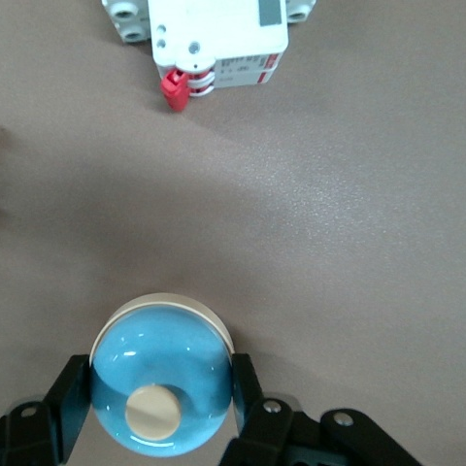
How wide is the cream push button, so I know how far to open the claw?
Answer:
Close to 0.019 m.
